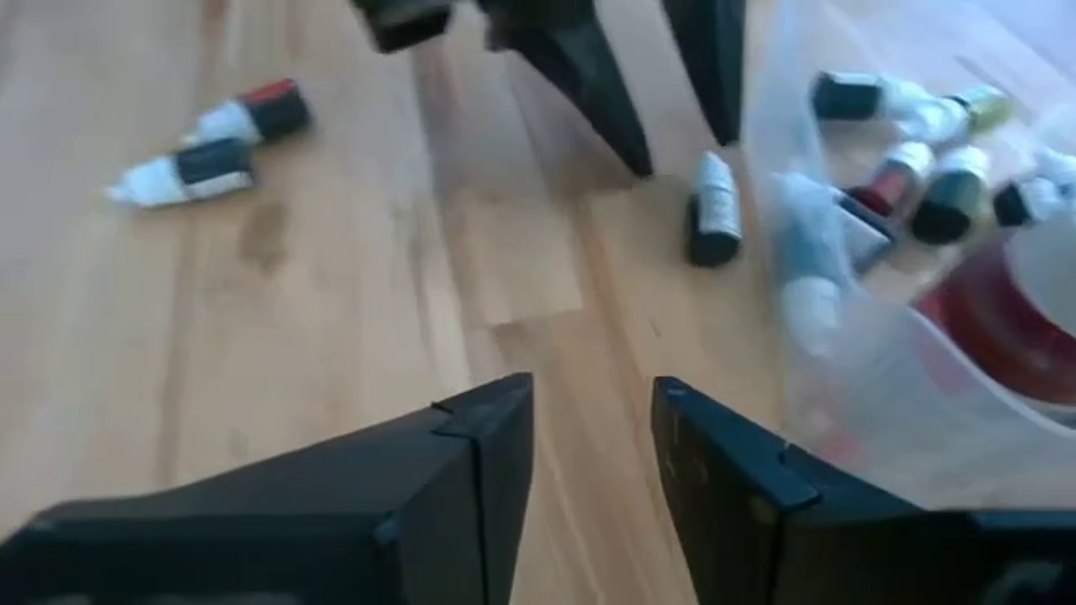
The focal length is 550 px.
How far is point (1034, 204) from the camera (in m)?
0.188
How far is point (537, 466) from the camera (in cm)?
15.8
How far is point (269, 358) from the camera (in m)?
0.175
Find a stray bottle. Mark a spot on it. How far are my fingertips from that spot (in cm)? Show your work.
Where the fingertips would meet: pixel (603, 399), depth ≈ 10.9 cm
Stray bottle: pixel (204, 170), depth ≈ 20.0 cm
Ahead = object depth − fingertip depth = 20.0 − 10.9 = 9.1 cm
Right of the fingertips ≈ -13.8 cm
Down from the fingertips ≈ -6.8 cm
Distance = √(ahead² + right² + down²) = √(9.1² + (-13.8)² + (-6.8)²) = 17.9 cm
